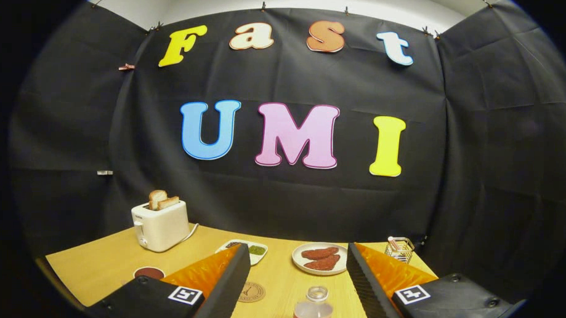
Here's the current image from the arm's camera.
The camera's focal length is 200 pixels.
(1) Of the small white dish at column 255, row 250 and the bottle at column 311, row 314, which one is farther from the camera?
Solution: The farther one is the small white dish.
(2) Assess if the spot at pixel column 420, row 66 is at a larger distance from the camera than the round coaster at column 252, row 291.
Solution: Yes
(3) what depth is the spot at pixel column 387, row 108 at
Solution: Somewhere near 78.4 centimeters.
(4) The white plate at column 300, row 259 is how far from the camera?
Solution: The white plate at column 300, row 259 sits about 54.4 centimeters away.
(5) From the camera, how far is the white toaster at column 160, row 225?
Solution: Approximately 53.0 centimeters.
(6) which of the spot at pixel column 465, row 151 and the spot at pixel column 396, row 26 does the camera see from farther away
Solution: The spot at pixel column 396, row 26 is the farther one.
